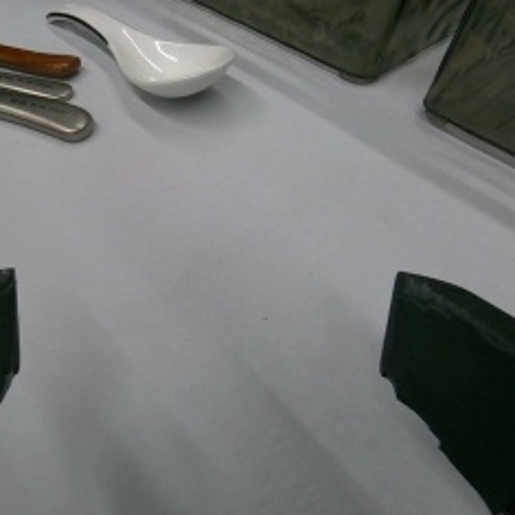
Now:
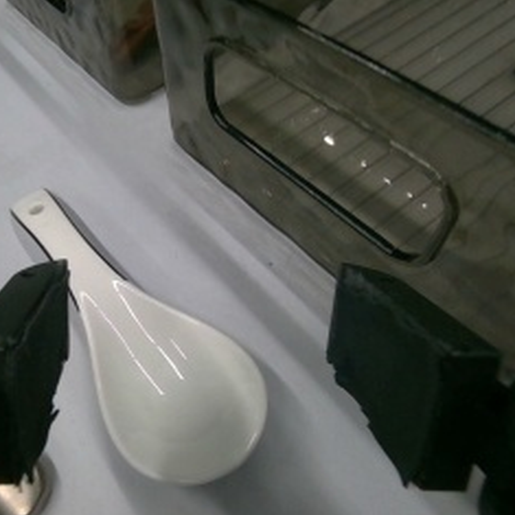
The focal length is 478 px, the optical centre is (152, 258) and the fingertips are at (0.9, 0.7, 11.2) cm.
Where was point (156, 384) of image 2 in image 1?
[159, 64]
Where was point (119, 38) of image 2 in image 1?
out of view
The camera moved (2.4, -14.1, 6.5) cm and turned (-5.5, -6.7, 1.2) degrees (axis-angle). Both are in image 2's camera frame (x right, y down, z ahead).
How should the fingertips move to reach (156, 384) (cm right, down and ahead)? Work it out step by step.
Same point in image 1: (159, 64)
Lens distortion: small
Corrected for the turn = (159, 64) rotated by (5.5, 6.7, -1.2) degrees = (212, 6)
Shift in y = 6 - 384 = -378 px
Pixels from centre = 6 - 258 = -252 px
Depth = (focal length * move down - pixels from centre * move ahead) / shift = (478 * (-14.1) - (-252) * 6.5) / (-378) = (-6739.8 - (-1638)) / (-378) = -5101.8 / (-378) = 13.5 cm
Right of the camera = (x - centre x) * depth / focal length = (156 - 152) * 13.5 / 478 = 0.1 cm
Down from the camera = (y - centre y) * depth / focal length = (384 - 258) * 13.5 / 478 = 3.6 cm
From the fingertips = (right, down, depth) - fingertips = (0.1, 3.6, 13.5) - (0.9, 0.7, 11.2) = (-0.8, 2.9, 2.3) cm
Would closing now pinch that exact spot? no
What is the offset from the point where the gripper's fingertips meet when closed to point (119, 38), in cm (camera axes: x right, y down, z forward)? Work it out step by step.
Same point in image 1: out of view, so can't triangulate
Depth ≈ 19.5 cm
Right of the camera = (x - centre x) * depth / focal length = (119 - 152) * 19.5 / 478 = -1.3 cm
Down from the camera = (y - centre y) * depth / focal length = (38 - 258) * 19.5 / 478 = -9.0 cm
From the fingertips = (right, down, depth) - fingertips = (-1.3, -9.0, 19.5) - (0.9, 0.7, 11.2) = (-2.2, -9.7, 8.3) cm
Would closing now pinch that exact spot? no
